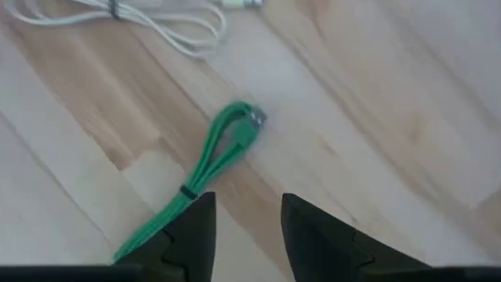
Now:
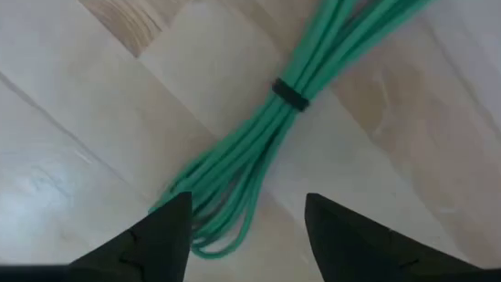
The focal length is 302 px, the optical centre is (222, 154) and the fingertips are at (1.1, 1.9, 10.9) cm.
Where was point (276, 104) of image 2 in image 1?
[180, 196]
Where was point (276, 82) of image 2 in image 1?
[181, 186]
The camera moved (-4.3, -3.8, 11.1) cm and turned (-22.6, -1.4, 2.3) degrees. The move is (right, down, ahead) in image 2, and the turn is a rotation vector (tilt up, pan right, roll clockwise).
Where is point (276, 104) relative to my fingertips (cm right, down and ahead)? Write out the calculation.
In image 1: (180, 196)
Lens distortion: small
Without the rotation = (180, 196) rotated by (22.6, 1.4, -2.3) degrees = (186, 77)
Disparity in x = 186 - 276 = -90 px
Pixels from centre = 186 - 222 = -36 px
Depth = (focal length · move right - pixels from centre · move ahead) / disparity = (302 · (-4.3) - (-36) · 11.1) / (-90) = (-1298.6 - (-399.6)) / (-90) = -899 / (-90) = 10.0 cm
Right of the camera = (x - centre x) · depth / focal length = (276 - 222) · 10.0 / 302 = 1.8 cm
Down from the camera = (y - centre y) · depth / focal length = (104 - 154) · 10.0 / 302 = -1.7 cm
From the fingertips = (right, down, depth) - fingertips = (1.8, -1.7, 10.0) - (1.1, 1.9, 10.9) = (0.7, -3.6, -0.9) cm
Between the fingers? no
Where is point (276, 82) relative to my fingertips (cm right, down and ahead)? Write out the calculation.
In image 1: (181, 186)
Lens distortion: small
Without the rotation = (181, 186) rotated by (22.6, 1.4, -2.3) degrees = (186, 66)
Disparity in x = 186 - 276 = -90 px
Pixels from centre = 186 - 222 = -36 px
Depth = (focal length · move right - pixels from centre · move ahead) / disparity = (302 · (-4.3) - (-36) · 11.1) / (-90) = (-1298.6 - (-399.6)) / (-90) = -899 / (-90) = 10.0 cm
Right of the camera = (x - centre x) · depth / focal length = (276 - 222) · 10.0 / 302 = 1.8 cm
Down from the camera = (y - centre y) · depth / focal length = (82 - 154) · 10.0 / 302 = -2.4 cm
From the fingertips = (right, down, depth) - fingertips = (1.8, -2.4, 10.0) - (1.1, 1.9, 10.9) = (0.7, -4.3, -0.9) cm
Between the fingers? no
